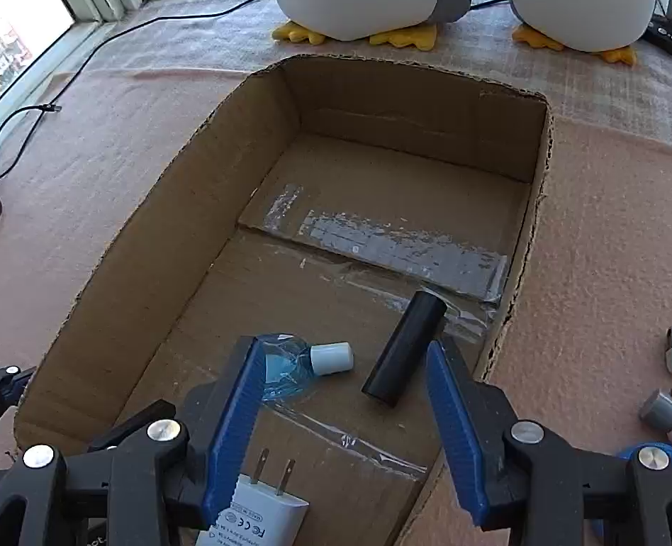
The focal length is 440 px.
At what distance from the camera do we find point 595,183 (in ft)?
0.705

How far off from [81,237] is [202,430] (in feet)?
0.892

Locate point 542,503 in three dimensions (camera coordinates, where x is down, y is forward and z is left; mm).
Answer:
(39, 59, -33)

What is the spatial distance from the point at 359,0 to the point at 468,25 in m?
0.098

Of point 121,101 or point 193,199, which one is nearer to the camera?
point 193,199

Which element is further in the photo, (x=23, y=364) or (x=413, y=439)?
(x=23, y=364)

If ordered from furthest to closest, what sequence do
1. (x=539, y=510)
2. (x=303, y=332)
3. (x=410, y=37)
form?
1. (x=410, y=37)
2. (x=303, y=332)
3. (x=539, y=510)

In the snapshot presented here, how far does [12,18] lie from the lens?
40.6 cm

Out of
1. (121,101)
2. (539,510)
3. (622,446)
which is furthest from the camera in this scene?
(121,101)

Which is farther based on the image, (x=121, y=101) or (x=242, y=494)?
(x=121, y=101)

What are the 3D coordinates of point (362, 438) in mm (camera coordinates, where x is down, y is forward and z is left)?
(71, 179, -11)

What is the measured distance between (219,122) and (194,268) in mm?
81

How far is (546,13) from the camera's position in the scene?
0.829ft

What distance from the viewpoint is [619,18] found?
22.6cm

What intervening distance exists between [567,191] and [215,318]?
204 mm

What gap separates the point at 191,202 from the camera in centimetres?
22.1

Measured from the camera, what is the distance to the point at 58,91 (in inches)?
17.18

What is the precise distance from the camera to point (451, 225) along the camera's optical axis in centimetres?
21.7

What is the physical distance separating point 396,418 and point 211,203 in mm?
147

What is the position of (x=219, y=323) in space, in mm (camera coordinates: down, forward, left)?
(27, 224, 61)

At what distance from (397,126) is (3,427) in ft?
1.073

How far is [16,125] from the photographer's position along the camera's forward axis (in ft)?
1.400

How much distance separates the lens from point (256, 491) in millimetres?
154
